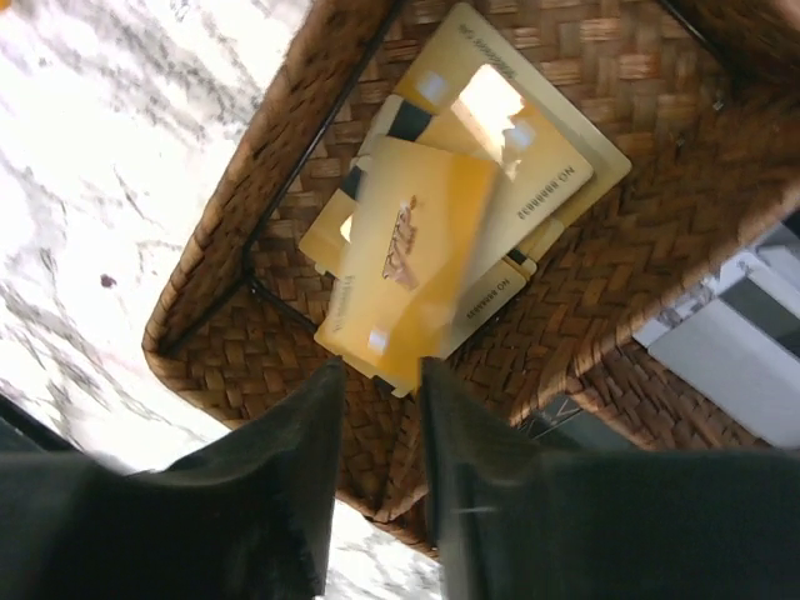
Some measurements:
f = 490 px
Along the tool axis, the tan gold card located at [423, 196] sits beyond the tool tip by 7.1 cm.
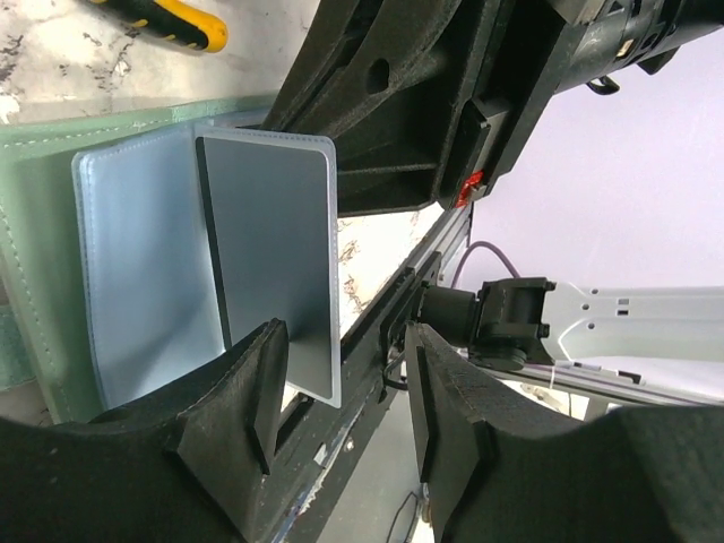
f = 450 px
Along the tool axis, the grey credit card located at [267, 181] sits beyond the tool tip by 2.9 cm.
